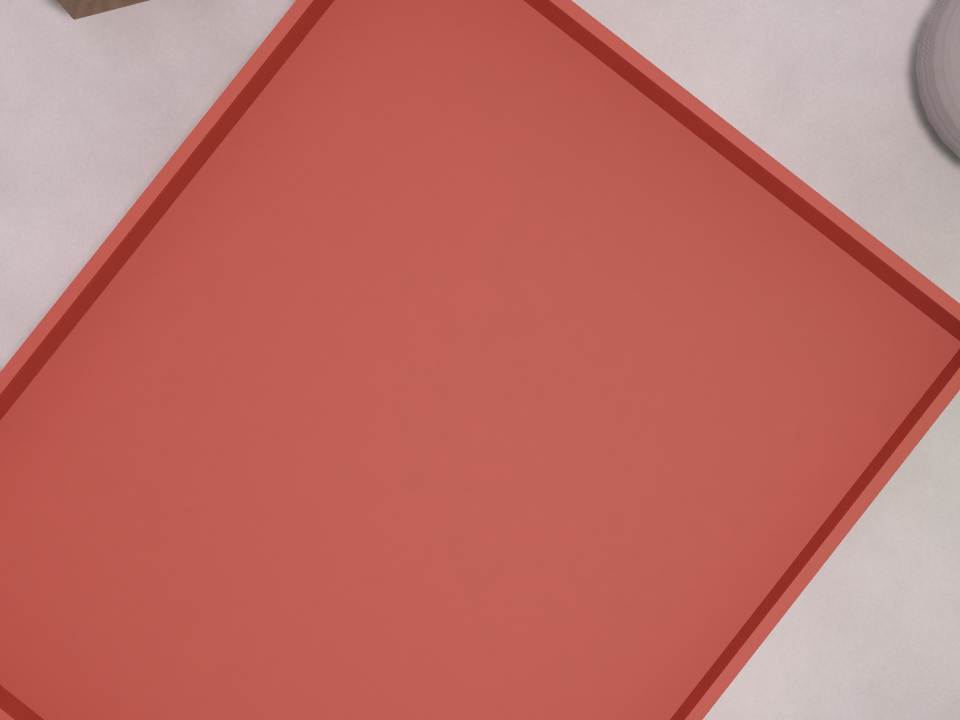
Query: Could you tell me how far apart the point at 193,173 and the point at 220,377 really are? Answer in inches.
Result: roughly 2.0 in
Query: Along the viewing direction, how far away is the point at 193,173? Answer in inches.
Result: roughly 27.0 in
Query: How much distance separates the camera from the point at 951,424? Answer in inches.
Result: roughly 27.2 in
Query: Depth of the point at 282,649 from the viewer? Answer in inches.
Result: roughly 27.0 in
